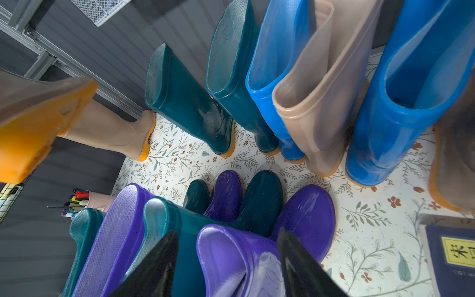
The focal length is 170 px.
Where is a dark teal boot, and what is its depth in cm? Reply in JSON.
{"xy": [177, 97], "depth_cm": 30.2}
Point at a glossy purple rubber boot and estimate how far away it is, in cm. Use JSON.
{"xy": [249, 256], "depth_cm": 11.6}
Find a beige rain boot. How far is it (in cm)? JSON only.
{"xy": [101, 130], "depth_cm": 55.2}
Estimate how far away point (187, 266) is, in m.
0.159
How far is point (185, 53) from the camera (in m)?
0.537
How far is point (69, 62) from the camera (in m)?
0.631
